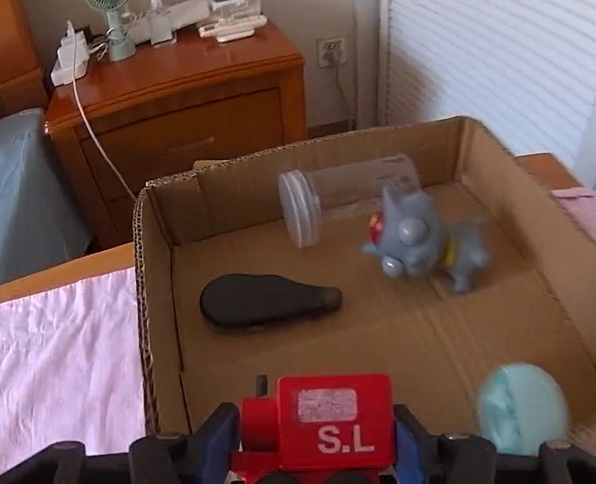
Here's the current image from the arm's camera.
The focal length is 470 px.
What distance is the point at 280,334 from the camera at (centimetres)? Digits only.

27.7

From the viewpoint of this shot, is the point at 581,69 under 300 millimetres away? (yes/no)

No

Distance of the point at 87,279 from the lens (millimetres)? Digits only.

342

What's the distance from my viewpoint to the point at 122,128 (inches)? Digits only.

30.3

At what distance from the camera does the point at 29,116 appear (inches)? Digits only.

31.2

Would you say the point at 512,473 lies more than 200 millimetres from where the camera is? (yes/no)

No

